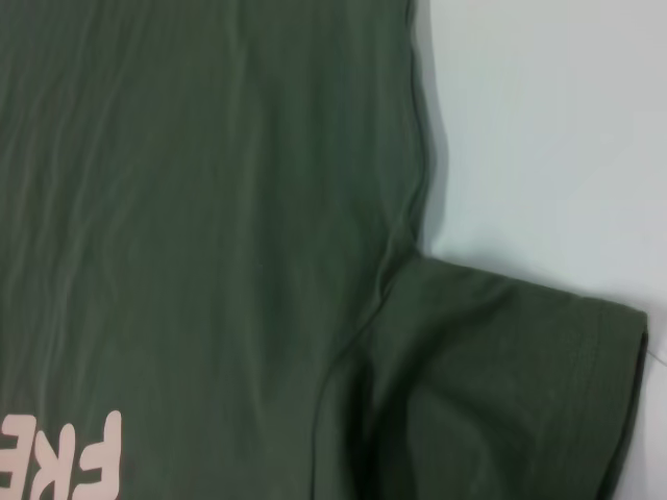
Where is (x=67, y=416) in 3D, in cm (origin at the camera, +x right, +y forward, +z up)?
(-15.0, 35.0, -9.0)

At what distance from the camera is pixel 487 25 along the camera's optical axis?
287mm

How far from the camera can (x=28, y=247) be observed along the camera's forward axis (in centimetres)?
42.6

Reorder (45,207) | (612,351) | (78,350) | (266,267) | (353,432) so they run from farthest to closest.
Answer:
(45,207)
(78,350)
(266,267)
(353,432)
(612,351)

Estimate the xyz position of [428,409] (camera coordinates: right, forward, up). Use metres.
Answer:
(0.034, 0.242, -0.060)

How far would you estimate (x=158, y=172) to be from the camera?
379 millimetres

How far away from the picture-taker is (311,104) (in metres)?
0.329

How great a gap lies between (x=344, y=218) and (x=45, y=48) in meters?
0.361

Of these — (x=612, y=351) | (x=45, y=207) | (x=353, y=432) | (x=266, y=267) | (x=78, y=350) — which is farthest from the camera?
(x=45, y=207)

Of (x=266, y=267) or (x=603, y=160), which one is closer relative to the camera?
(x=603, y=160)

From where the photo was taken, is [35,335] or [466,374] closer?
[466,374]

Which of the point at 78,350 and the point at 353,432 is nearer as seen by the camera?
the point at 353,432

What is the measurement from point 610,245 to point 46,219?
0.354 m

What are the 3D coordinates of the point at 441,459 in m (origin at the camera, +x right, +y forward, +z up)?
(0.037, 0.234, -0.076)

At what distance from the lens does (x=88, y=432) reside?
33.7 cm

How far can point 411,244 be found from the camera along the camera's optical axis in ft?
0.881

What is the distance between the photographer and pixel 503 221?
0.824 feet

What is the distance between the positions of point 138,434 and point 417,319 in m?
0.160

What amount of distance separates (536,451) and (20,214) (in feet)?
1.255

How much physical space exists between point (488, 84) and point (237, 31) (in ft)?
0.582

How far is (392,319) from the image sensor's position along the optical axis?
0.845 feet

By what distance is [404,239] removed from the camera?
27.1cm

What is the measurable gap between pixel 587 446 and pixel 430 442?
56 millimetres
